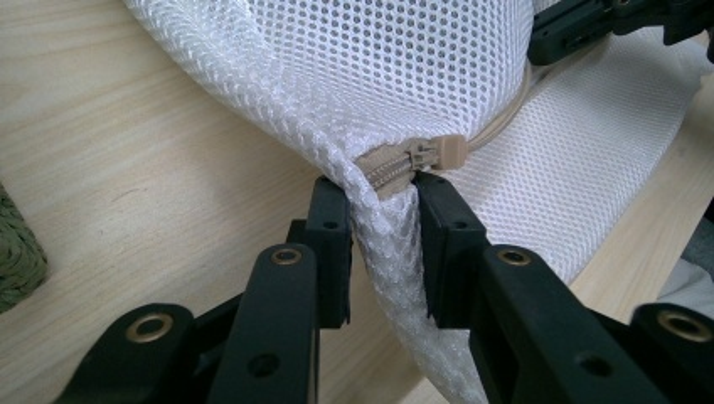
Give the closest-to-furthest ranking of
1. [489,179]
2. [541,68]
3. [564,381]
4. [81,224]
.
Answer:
[564,381] < [81,224] < [489,179] < [541,68]

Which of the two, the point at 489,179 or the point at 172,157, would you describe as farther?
the point at 489,179

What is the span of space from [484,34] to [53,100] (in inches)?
6.52

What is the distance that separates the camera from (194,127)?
6.00 inches

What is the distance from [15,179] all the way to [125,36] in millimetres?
77

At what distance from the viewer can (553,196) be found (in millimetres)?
180

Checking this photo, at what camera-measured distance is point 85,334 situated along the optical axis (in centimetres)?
11.2

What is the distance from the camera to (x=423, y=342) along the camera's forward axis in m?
0.09

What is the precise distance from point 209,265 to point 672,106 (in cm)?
29.9

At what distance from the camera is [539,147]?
0.19m

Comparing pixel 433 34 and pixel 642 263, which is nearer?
pixel 433 34

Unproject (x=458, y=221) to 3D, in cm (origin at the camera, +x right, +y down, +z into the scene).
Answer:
(2.3, 0.4, 8.3)

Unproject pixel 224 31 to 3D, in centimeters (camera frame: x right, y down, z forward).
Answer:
(-4.8, -6.2, 13.2)

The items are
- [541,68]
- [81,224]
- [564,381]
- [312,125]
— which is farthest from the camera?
[541,68]

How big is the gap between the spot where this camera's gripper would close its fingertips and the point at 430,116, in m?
0.04

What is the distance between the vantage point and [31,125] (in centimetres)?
13.4

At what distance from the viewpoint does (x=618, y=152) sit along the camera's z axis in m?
0.21

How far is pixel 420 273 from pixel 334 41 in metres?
0.09

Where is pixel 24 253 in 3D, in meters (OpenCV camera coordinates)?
(-0.092, 0.014, 0.101)

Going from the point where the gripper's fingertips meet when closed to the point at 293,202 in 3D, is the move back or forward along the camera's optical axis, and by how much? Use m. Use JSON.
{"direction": "forward", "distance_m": 0.040}

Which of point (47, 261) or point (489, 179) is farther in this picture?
point (489, 179)

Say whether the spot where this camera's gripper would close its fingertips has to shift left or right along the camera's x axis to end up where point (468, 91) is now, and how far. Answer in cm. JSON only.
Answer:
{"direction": "right", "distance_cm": 3.1}

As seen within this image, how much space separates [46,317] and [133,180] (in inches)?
2.02

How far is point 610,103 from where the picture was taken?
0.23 m

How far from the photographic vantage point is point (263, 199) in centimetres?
14.8

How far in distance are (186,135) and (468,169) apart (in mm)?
127

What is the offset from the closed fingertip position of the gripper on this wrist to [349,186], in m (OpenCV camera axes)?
(-0.012, -0.006, -0.018)
